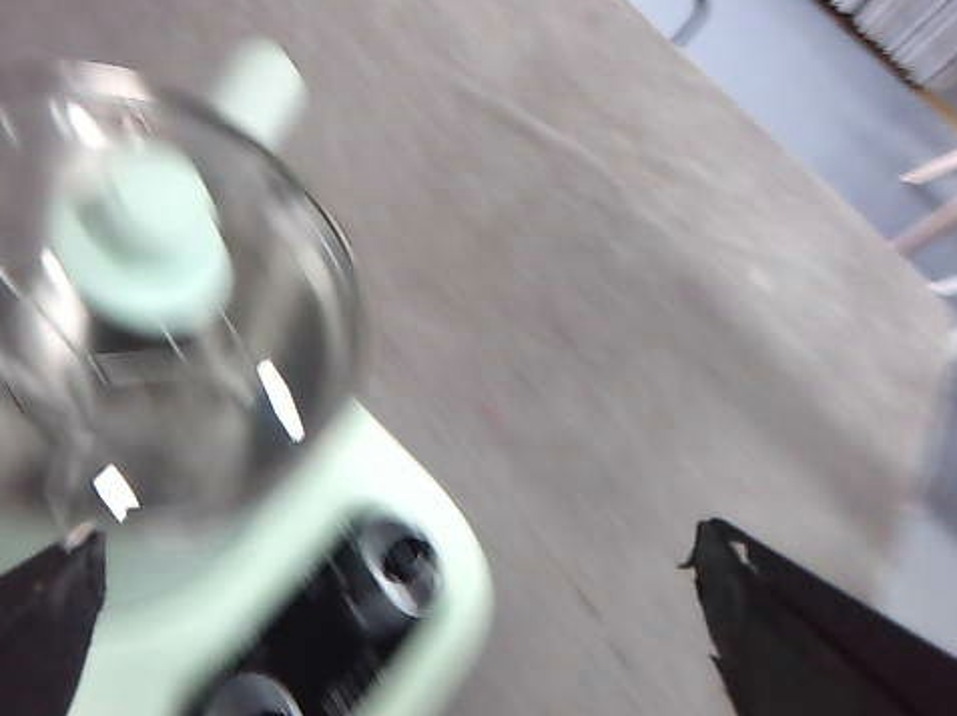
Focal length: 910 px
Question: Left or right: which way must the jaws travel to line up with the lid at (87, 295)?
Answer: left

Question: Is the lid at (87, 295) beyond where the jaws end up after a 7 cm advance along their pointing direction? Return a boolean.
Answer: true

